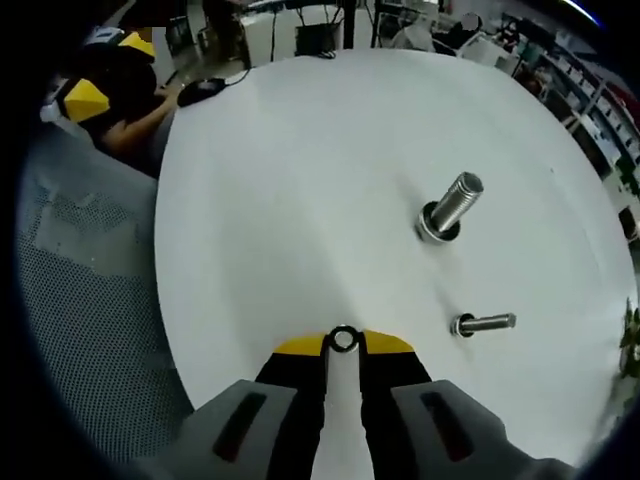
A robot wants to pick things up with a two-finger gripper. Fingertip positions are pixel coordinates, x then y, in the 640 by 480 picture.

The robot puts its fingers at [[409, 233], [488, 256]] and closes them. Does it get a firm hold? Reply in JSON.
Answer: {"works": false, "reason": "misses"}

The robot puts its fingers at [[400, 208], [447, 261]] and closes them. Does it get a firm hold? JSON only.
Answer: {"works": false, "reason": "misses"}

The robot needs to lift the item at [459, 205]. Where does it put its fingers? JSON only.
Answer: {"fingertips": [[434, 188], [469, 226]]}

